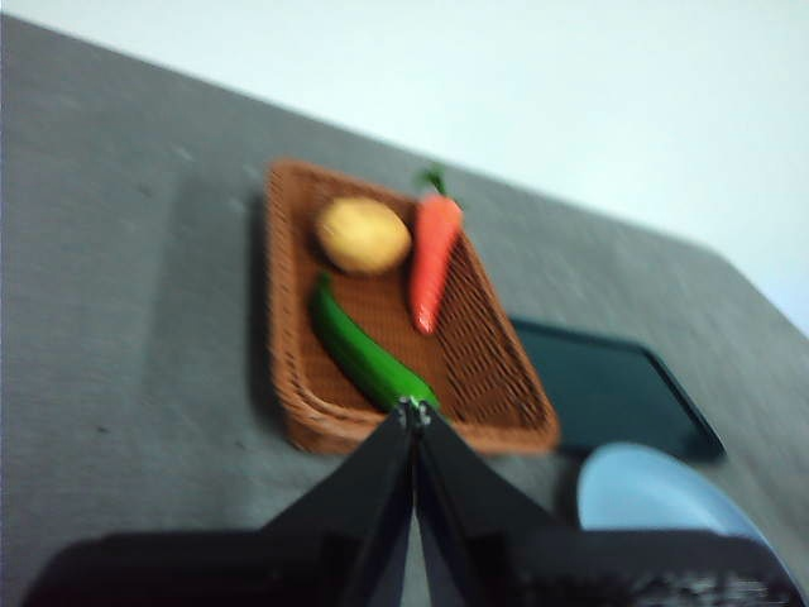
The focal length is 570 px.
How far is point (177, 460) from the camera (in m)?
0.316
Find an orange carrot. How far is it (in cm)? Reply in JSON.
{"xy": [434, 258], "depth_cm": 50.3}
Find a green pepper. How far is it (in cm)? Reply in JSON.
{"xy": [363, 353], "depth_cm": 39.0}
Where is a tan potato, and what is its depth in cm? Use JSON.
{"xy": [360, 237], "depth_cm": 46.1}
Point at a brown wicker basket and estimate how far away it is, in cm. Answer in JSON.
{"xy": [287, 402], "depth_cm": 29.9}
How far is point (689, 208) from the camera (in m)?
1.102
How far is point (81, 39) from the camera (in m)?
0.629
